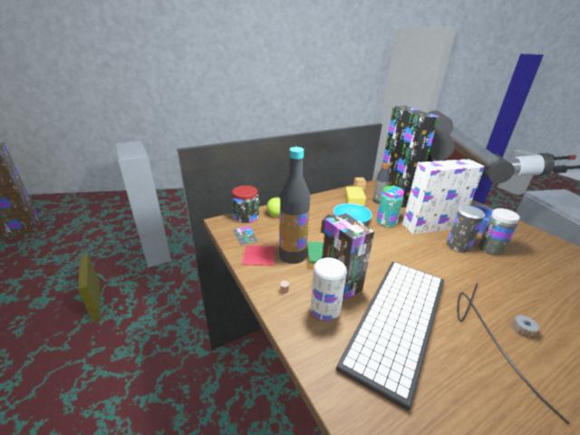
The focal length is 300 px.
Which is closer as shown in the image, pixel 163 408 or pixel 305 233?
pixel 305 233

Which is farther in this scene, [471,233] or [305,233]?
[471,233]

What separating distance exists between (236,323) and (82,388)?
2.508ft

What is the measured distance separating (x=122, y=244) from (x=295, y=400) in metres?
1.84

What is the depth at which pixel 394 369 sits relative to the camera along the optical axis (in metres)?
0.53

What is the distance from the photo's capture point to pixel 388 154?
3.729ft

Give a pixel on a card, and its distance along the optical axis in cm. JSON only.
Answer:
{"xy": [245, 236], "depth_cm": 90.7}

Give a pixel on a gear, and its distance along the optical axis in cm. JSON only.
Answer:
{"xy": [525, 326], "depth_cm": 61.4}

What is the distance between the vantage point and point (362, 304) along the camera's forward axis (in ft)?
2.24

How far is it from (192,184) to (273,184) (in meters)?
0.35

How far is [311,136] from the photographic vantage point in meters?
1.31

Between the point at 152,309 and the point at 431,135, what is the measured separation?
1.79 meters

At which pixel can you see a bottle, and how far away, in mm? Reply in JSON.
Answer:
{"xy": [294, 212], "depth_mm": 719}

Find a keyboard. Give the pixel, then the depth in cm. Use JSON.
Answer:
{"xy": [393, 334], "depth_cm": 59.7}

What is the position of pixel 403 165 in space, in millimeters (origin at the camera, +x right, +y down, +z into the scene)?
(398, -182, 1050)

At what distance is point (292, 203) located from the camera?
70.7 centimetres

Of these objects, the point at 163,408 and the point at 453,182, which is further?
the point at 163,408

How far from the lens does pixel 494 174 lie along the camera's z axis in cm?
112.2

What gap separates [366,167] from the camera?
1.57 m

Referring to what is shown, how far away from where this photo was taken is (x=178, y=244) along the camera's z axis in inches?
96.75

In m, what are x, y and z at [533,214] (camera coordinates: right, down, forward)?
(1.188, -0.015, 1.464)
